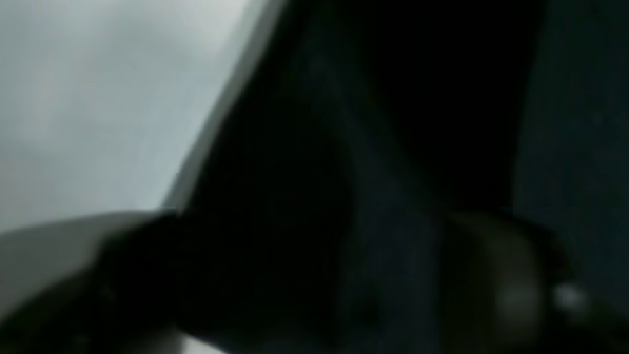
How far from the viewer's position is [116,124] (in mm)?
105

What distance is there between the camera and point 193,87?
109mm

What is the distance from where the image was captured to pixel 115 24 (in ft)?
0.348

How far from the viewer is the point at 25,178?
0.098m

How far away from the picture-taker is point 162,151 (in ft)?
0.351

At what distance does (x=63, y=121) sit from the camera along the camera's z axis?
0.102 metres

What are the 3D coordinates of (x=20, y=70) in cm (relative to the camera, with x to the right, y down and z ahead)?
(-4.9, -1.7, 9.9)

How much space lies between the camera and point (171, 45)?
11.0 centimetres

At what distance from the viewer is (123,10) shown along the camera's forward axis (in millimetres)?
107

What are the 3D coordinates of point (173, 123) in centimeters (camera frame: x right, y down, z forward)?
(-2.6, -0.9, 10.8)

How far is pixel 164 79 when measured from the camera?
110 millimetres
